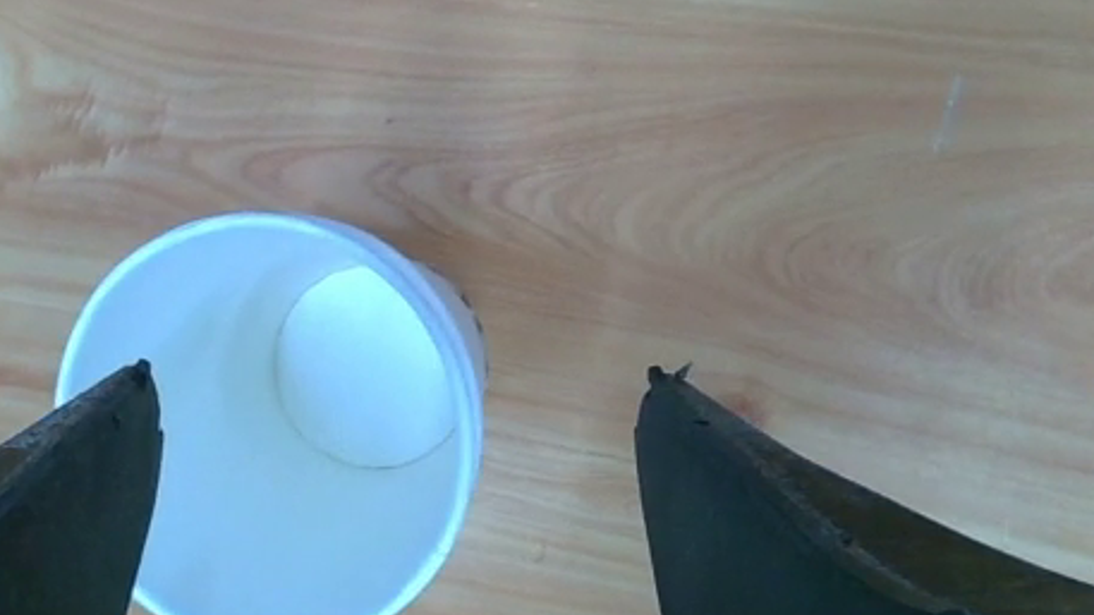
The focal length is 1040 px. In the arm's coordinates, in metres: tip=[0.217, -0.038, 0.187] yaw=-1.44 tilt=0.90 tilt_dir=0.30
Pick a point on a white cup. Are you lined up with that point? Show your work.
White cup: pixel (307, 341)
Where the gripper would land if lowered vertically: (464, 357)
Gap right in the picture ≈ -0.063 m
Gap up in the picture ≈ -0.005 m
Picture right, in the arm's axes = (cos(yaw), sin(yaw)) = (cos(-1.44), sin(-1.44)) = (0.130, -0.991)
Picture up, in the arm's axes = (-sin(yaw), cos(yaw)) = (0.991, 0.130)
Move = gap right × picture right + gap up × picture up = -0.063 × (0.130, -0.991) + (-0.005) × (0.991, 0.130) = (-0.013, 0.062) m
Target = tip + move = (0.217, -0.038) + (-0.013, 0.062) = (0.204, 0.024) m
Length of the move = √((-0.013)² + 0.062²) = 0.063 m
Lined up (within 0.02 m)? 0.063 ≥ 0.02, so no
